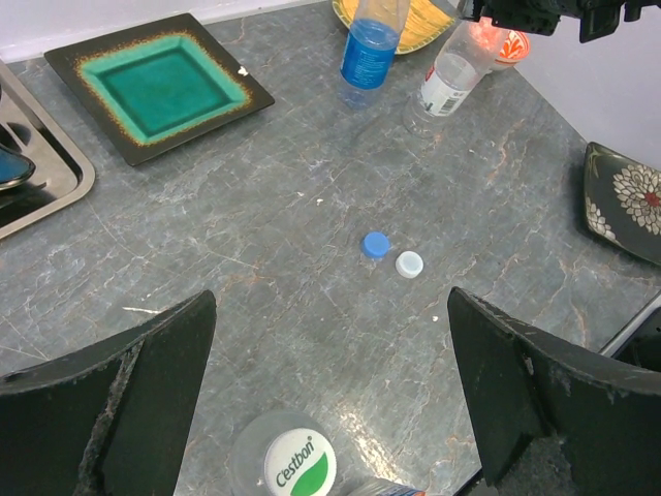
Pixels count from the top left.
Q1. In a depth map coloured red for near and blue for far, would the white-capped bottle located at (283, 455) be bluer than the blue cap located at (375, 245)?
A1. no

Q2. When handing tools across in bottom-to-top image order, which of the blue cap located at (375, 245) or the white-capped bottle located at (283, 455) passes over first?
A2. the white-capped bottle

